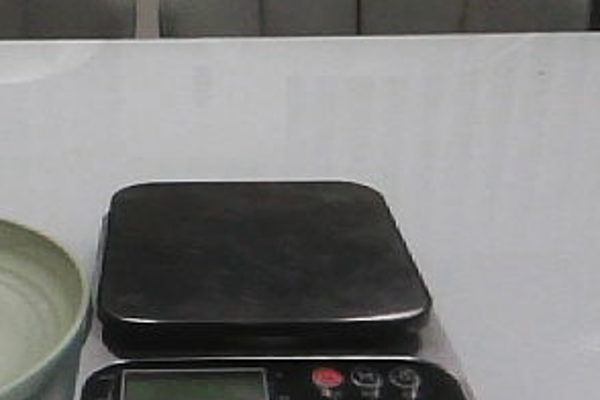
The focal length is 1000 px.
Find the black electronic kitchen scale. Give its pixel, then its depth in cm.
(258, 323), 39.4 cm
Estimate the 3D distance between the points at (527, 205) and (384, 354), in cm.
24.4
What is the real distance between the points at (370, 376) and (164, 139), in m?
0.36
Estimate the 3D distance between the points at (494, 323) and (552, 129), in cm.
30.2
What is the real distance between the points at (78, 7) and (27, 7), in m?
0.08
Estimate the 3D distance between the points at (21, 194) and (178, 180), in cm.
10.1
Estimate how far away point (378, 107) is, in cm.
77.2
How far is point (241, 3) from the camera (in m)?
1.18
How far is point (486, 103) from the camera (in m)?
0.78
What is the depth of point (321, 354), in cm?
39.2
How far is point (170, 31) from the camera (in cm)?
112.4
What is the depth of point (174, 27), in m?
1.13
